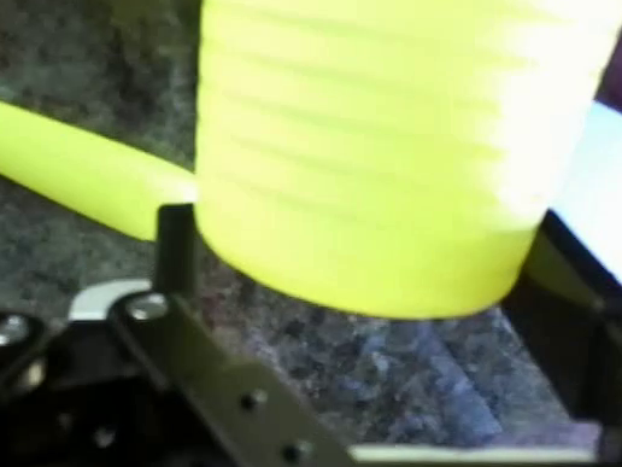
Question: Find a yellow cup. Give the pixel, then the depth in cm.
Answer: [412, 54], 12.4 cm

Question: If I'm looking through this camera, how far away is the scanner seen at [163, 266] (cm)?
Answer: no scanner visible

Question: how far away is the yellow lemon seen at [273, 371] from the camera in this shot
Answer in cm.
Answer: not in view

